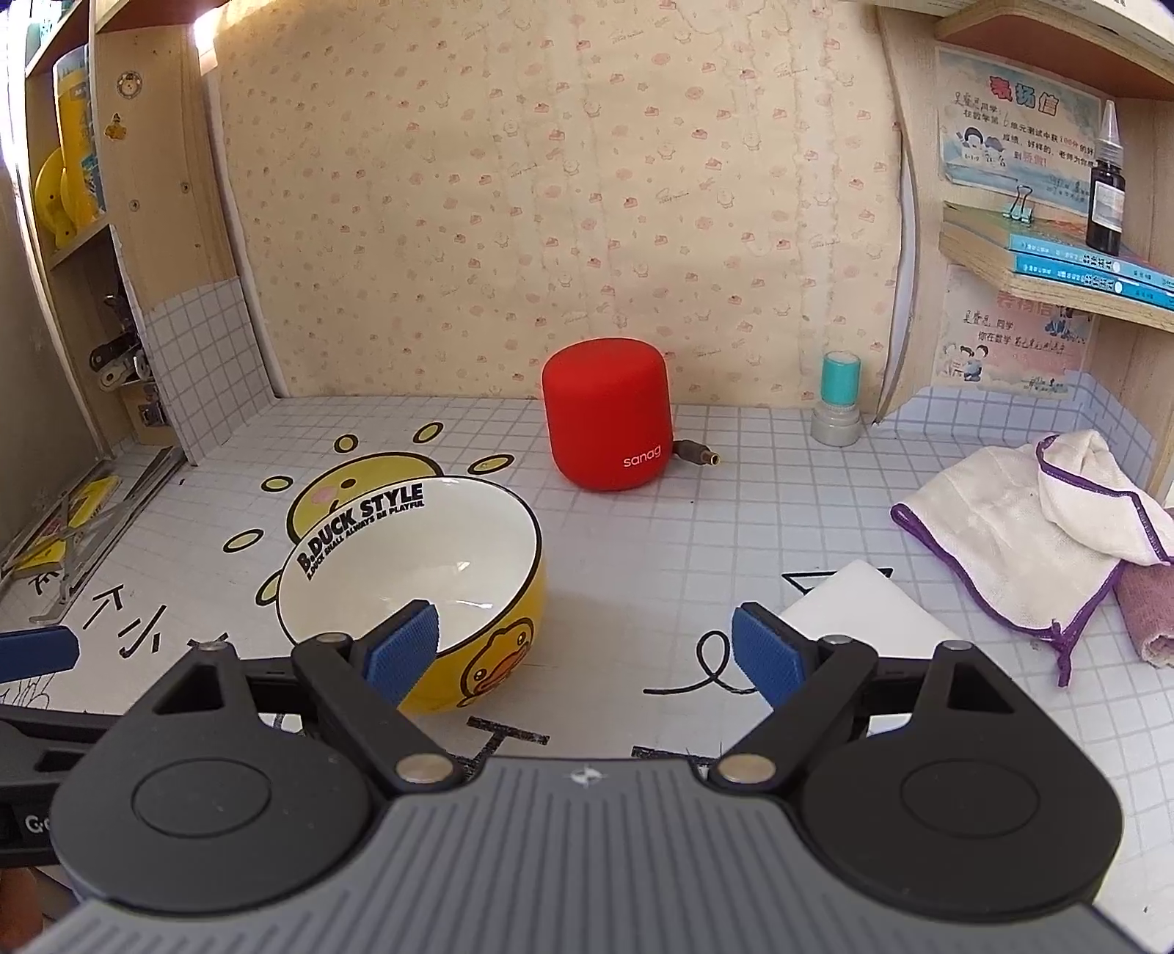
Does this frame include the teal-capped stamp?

Yes.

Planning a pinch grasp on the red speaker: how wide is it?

Around 7.6 cm.

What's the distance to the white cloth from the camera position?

Around 25.6 cm.

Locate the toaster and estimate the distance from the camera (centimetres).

No toaster in this image.

